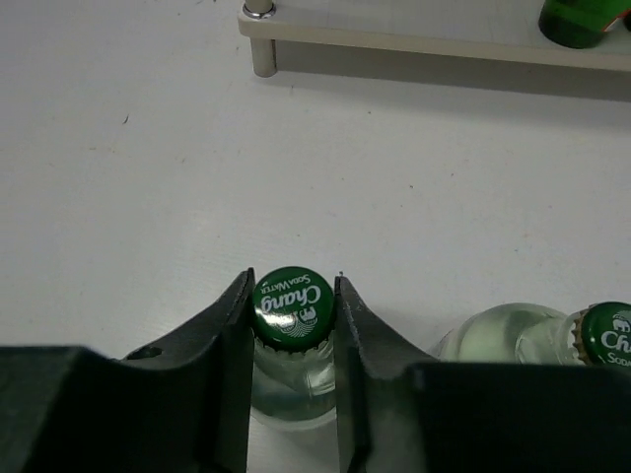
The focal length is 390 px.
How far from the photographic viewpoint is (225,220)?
1.059 feet

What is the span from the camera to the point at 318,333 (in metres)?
0.12

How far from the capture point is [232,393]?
0.324 feet

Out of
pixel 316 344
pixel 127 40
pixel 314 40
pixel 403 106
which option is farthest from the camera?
pixel 127 40

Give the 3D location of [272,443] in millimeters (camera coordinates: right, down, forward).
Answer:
(-27, 132, 247)

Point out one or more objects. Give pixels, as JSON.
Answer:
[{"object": "clear Chang soda water bottle", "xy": [293, 306]}]

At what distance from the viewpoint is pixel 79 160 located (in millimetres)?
348

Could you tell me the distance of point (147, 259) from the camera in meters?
0.30

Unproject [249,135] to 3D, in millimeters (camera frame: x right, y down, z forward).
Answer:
(-61, -98, 366)

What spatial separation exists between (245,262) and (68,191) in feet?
0.57

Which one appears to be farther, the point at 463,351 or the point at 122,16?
the point at 122,16

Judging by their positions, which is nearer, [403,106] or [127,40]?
[403,106]

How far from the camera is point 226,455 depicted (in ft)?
0.30

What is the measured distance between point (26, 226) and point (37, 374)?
1.160 feet

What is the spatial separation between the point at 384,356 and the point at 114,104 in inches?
15.92

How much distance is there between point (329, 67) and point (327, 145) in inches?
4.28

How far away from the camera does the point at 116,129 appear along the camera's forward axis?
1.202ft

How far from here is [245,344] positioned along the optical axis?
11.6cm
